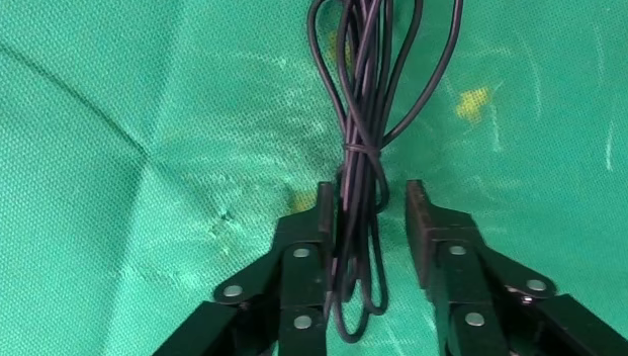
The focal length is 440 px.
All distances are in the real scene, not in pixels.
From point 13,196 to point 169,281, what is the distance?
57 mm

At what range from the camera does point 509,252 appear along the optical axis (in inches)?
7.25

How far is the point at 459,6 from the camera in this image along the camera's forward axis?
15.2 centimetres

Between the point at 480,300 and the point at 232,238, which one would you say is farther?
the point at 232,238

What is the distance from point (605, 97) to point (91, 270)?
21.0 cm

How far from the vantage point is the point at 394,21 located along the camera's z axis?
0.156 meters

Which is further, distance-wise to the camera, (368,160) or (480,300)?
(368,160)

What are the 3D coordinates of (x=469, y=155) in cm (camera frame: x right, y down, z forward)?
(6.2, -0.9, 17.2)

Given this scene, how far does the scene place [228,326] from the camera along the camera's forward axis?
0.087m

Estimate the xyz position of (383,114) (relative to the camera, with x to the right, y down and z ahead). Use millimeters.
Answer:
(22, -20, 138)

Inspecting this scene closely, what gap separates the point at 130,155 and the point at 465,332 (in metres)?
0.121

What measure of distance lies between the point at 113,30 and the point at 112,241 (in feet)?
0.230

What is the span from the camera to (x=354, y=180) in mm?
136

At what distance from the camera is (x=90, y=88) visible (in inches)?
5.74

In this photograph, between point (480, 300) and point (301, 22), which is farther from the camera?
point (301, 22)

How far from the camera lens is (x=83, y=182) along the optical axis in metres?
0.152

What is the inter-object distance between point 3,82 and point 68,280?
0.068 meters

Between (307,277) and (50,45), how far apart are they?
0.361ft

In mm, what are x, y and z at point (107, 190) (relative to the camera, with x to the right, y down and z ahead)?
(-69, 4, 154)

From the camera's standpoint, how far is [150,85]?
14.8 cm

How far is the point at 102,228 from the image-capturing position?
6.16 inches
